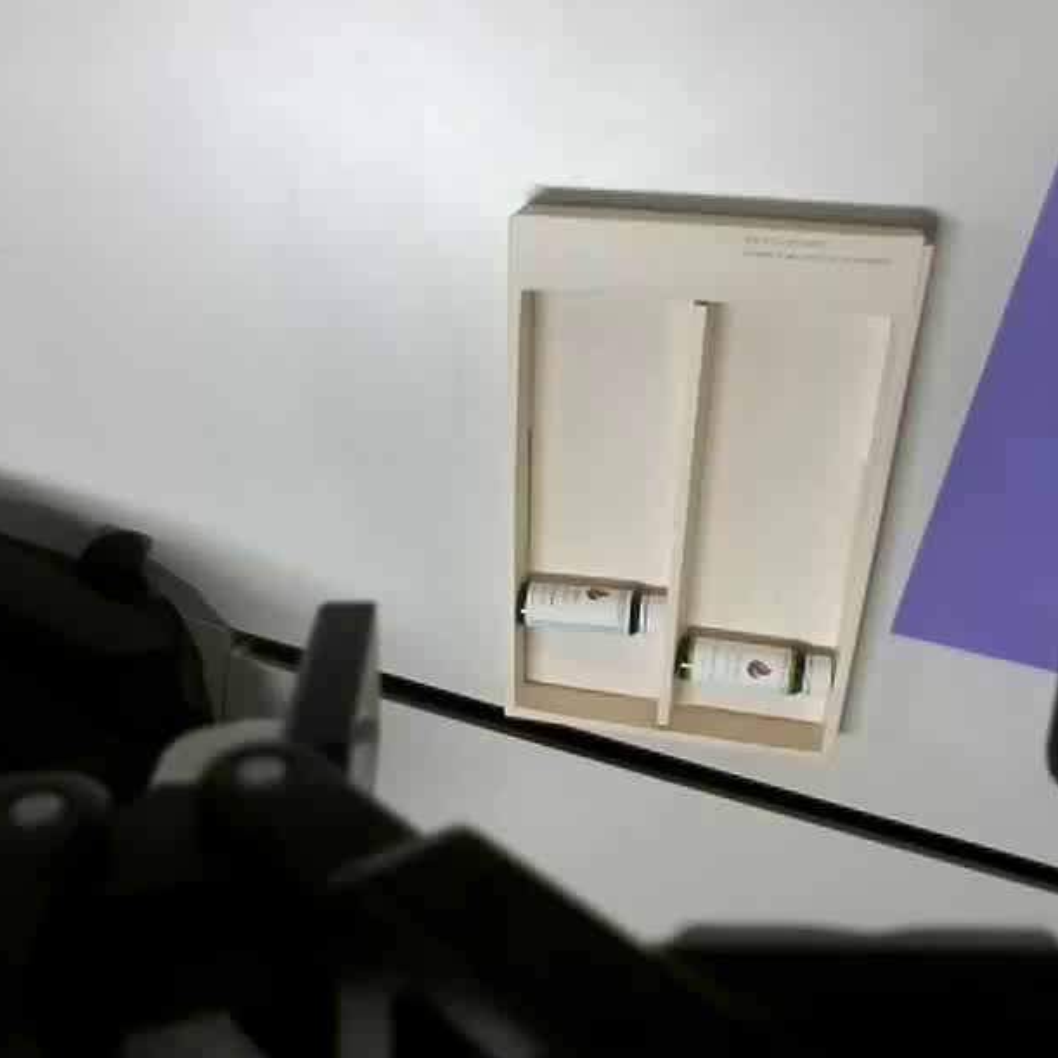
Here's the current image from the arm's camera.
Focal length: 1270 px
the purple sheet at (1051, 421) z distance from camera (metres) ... 0.594
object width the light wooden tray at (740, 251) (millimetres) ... 188
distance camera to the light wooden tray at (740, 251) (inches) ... 22.3
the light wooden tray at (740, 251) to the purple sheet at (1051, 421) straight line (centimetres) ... 17.1
